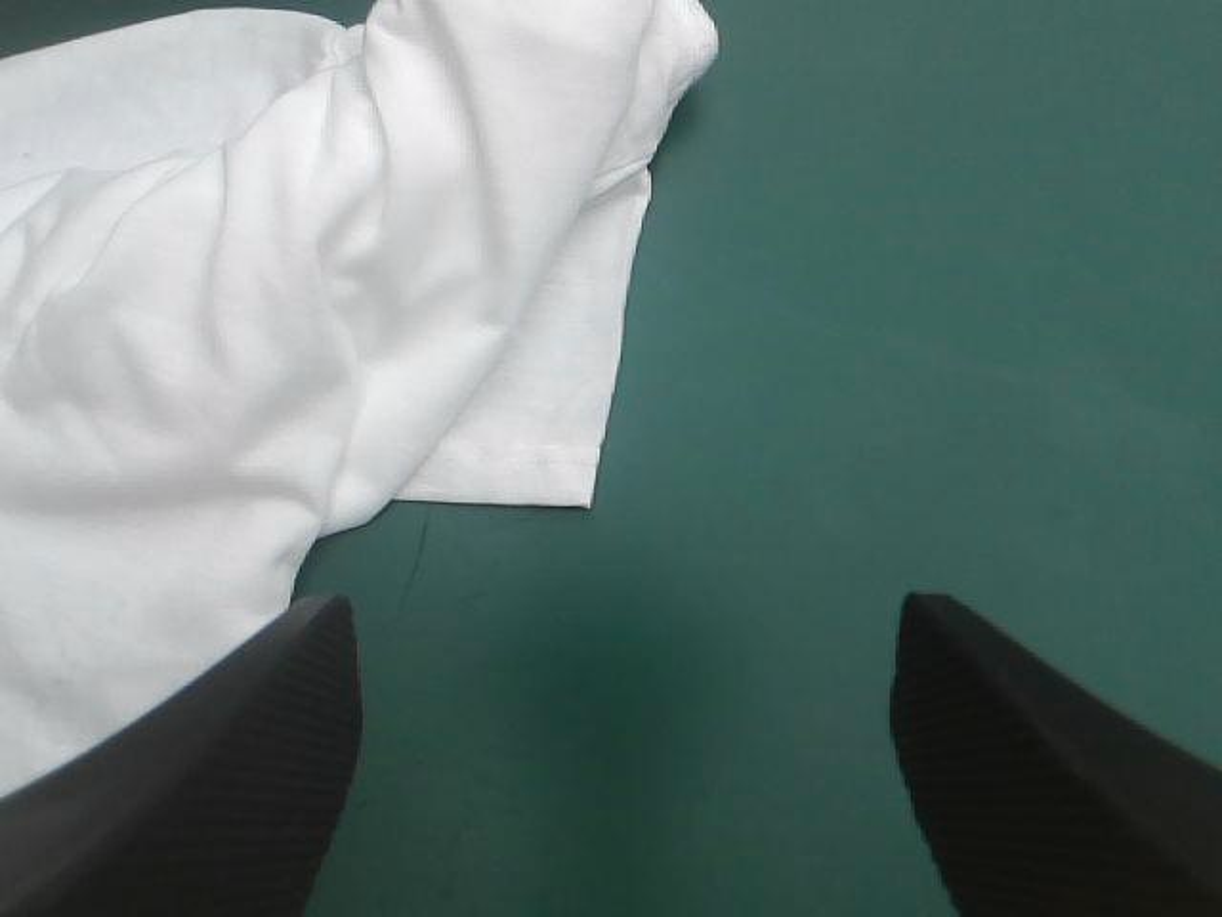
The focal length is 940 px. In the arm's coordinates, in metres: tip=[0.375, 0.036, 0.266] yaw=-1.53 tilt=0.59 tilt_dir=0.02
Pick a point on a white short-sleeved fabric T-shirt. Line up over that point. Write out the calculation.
White short-sleeved fabric T-shirt: at (316, 256)
Going straight down, the gripper lands at: (602, 642)
Offset right in the picture ≈ -0.086 m
Offset up in the picture ≈ 0.108 m
Picture right, in the arm's axes = (cos(yaw), sin(yaw)) = (cos(-1.53), sin(-1.53)) = (0.041, -0.999)
Picture up, in the arm's axes = (-sin(yaw), cos(yaw)) = (0.999, 0.041)
Move = offset right * picture right + offset up * picture up = -0.086 * (0.041, -0.999) + 0.108 * (0.999, 0.041) = (0.104, 0.090) m
New position = tip + move = (0.375, 0.036) + (0.104, 0.090) = (0.479, 0.126) m
Length of the move = sqrt(0.104^2 + 0.090^2) = 0.138 m
Lined up before the move (within 0.02 m)? 0.138 >= 0.02, so no
